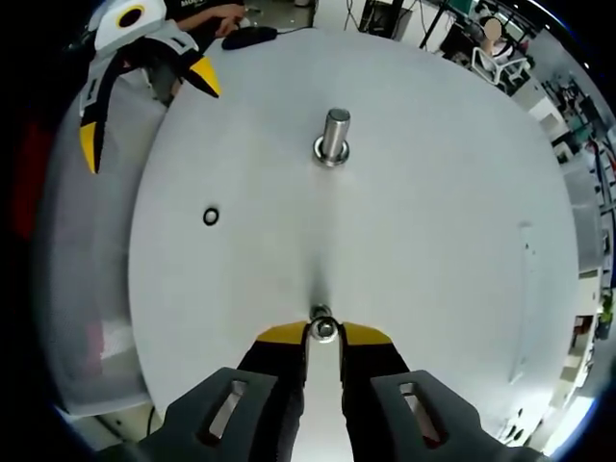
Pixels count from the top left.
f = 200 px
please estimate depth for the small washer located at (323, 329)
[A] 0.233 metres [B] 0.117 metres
B
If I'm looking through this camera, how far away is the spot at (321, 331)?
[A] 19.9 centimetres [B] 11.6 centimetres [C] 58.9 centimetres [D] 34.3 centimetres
B
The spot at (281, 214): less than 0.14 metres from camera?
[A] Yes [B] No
B
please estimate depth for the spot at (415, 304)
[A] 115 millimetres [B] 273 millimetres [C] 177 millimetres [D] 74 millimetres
C
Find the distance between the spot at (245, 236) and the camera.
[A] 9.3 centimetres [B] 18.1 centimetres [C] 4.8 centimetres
B
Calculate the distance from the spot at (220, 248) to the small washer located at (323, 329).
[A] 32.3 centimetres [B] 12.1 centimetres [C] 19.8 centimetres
B
